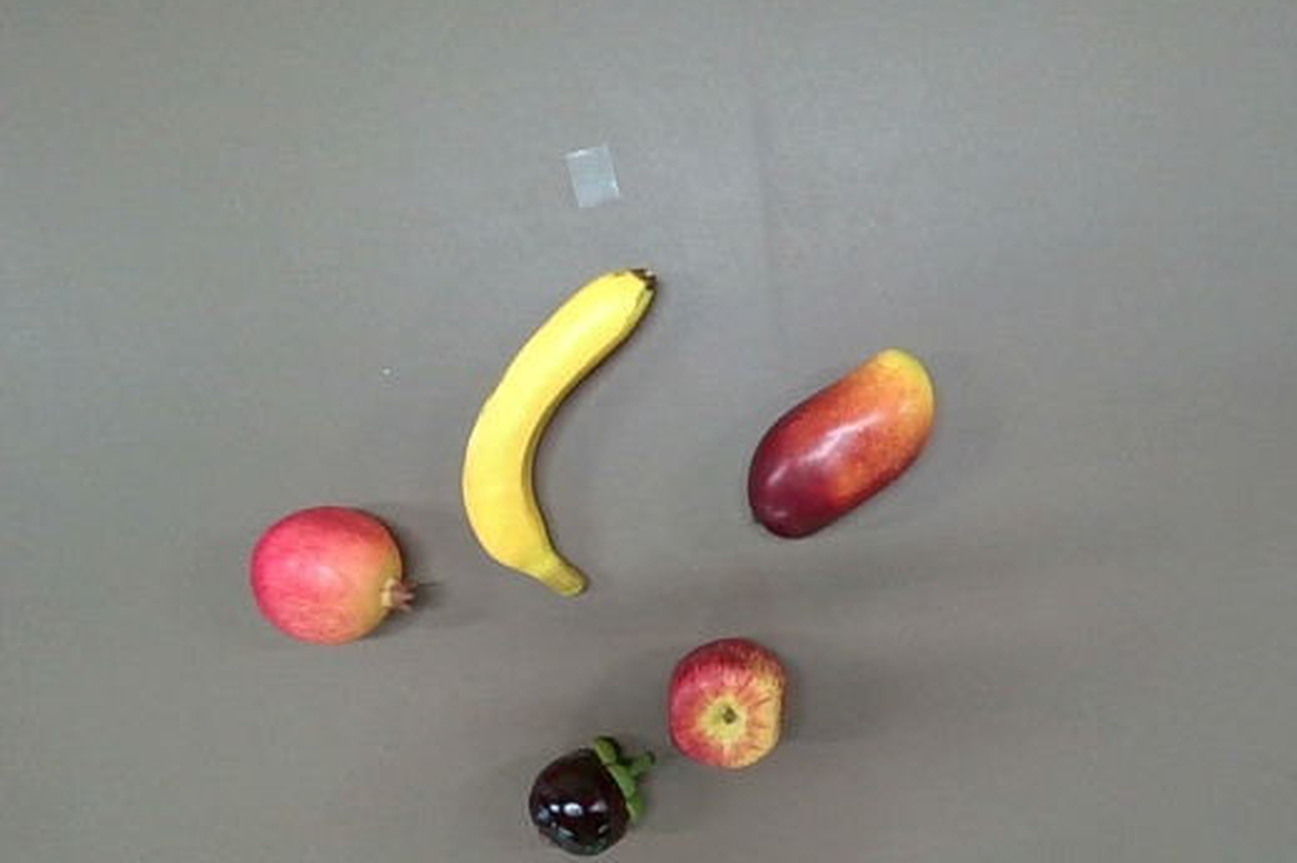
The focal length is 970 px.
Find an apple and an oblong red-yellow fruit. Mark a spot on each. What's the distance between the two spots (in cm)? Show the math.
Apple: pixel (729, 682), depth ~ 52.8 cm
Oblong red-yellow fruit: pixel (864, 427), depth ~ 50.6 cm
Gap in the image plane ~ 15.3 cm
Depth gap = 52.8 - 50.6 = 2.2 cm
Total distance = sqrt(gap in the image plane**2 + depth gap**2) = sqrt(15.3**2 + 2.2**2) = 15.5 cm
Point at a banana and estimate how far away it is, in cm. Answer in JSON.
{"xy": [607, 308], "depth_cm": 51.7}
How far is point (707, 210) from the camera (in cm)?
53.8
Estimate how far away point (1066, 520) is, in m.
0.569
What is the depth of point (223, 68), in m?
0.526
